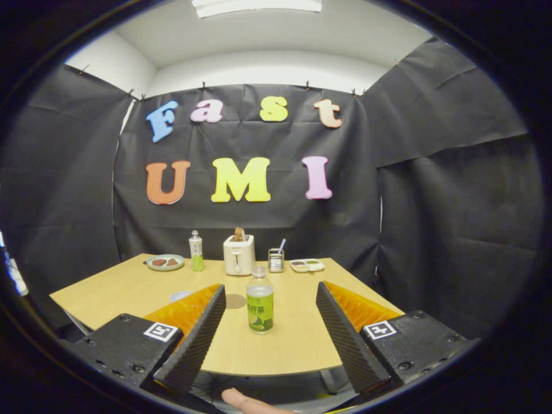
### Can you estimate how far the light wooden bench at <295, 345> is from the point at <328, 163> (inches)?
41.7in.

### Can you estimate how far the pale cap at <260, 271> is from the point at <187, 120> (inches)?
48.8in.

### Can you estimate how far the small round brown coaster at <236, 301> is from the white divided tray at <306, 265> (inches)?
16.6in.

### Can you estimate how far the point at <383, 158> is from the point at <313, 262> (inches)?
33.4in.

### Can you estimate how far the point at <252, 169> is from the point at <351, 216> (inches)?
26.6in.

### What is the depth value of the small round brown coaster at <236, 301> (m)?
0.506m.

